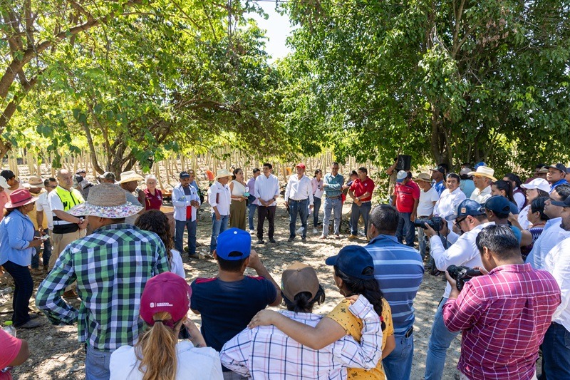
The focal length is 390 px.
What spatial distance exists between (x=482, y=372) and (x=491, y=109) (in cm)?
691

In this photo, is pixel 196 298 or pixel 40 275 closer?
pixel 196 298

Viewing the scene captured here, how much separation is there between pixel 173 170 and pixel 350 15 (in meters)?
21.6

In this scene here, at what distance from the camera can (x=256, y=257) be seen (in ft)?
8.14

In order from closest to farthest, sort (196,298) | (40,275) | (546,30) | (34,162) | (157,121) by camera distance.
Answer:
(196,298) < (40,275) < (546,30) < (157,121) < (34,162)

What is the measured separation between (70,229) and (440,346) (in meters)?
5.44

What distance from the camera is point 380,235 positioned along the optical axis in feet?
9.43

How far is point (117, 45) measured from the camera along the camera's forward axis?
6.84 metres

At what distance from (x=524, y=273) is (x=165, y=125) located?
947cm

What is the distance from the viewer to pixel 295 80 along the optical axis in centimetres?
1164

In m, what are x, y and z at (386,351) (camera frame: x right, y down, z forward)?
(0.60, 0.95, 2.26)

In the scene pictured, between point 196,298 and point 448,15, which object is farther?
point 448,15

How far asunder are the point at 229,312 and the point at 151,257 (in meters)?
0.66

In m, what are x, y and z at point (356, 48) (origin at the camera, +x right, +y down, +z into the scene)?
(1.72, -3.38, 9.23)

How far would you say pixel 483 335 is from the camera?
232 cm

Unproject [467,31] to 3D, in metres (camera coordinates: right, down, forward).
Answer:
(3.89, -3.38, 8.23)

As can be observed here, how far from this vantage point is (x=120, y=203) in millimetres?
2697

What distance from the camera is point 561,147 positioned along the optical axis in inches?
346

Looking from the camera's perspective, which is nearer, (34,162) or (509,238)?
(509,238)

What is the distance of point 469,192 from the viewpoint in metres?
7.17

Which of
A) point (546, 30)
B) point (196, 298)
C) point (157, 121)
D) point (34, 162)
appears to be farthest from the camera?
point (34, 162)

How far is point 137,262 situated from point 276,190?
650cm

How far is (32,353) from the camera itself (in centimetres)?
425
